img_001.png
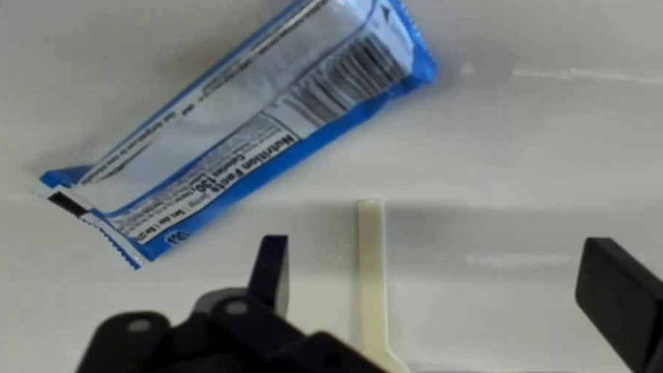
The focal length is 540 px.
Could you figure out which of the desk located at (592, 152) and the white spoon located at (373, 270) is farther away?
The white spoon
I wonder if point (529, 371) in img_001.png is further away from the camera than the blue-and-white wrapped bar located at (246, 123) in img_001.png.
Yes
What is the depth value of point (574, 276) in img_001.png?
About 0.243 metres
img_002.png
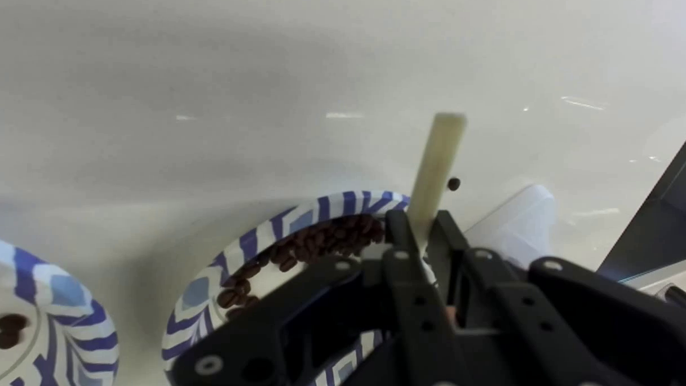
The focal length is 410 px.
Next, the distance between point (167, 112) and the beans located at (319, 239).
About 0.097 metres
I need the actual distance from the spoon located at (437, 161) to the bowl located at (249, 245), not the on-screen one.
About 0.077 metres
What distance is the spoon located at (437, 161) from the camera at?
About 0.149 metres
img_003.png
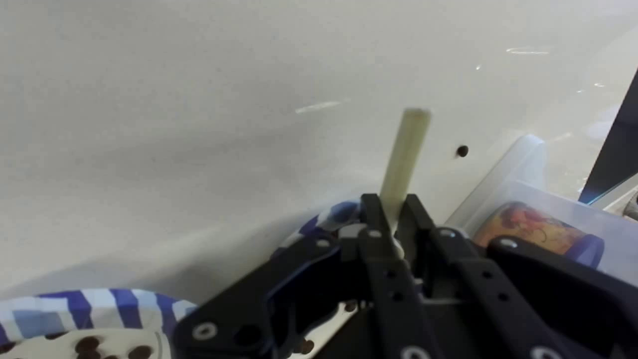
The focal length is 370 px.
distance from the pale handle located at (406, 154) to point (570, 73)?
About 0.233 metres
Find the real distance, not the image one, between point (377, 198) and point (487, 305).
About 0.080 metres
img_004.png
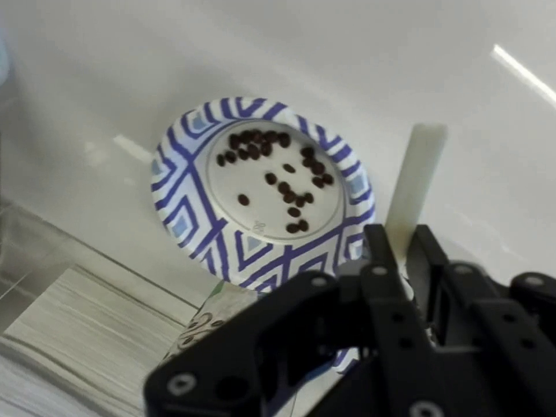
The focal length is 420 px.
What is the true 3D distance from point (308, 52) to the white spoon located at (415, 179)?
About 0.136 metres
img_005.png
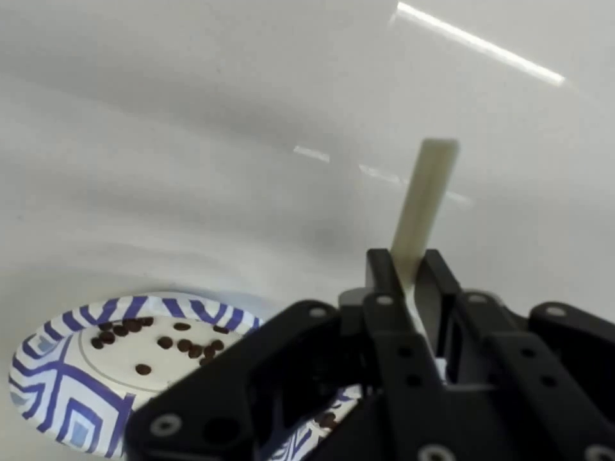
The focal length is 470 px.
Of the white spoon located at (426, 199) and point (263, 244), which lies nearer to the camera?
The white spoon located at (426, 199)
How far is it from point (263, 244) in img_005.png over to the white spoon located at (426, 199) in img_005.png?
About 0.113 metres
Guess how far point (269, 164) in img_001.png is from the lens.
About 0.174 metres
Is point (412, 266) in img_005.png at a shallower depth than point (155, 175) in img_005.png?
Yes
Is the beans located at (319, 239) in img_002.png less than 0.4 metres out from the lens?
Yes
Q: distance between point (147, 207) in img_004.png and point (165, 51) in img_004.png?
About 0.130 metres
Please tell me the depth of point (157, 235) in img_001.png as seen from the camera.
About 0.192 metres
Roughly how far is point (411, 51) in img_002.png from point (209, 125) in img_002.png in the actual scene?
About 0.094 metres
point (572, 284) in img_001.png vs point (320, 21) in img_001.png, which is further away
Point (572, 284) in img_001.png
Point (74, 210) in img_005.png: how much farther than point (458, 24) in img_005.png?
About 0.035 metres
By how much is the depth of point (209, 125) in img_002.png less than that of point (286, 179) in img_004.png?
0.140 metres
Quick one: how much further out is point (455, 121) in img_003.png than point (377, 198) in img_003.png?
About 0.075 metres
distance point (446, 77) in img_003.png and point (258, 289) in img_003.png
About 0.170 metres
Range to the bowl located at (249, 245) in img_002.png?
About 0.158 metres
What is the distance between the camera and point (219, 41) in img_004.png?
About 0.264 metres
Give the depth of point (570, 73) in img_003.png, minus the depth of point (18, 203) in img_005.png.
0.083 metres
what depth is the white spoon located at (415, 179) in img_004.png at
About 0.148 metres
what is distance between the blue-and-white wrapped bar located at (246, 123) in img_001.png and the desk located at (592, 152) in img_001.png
About 0.124 metres
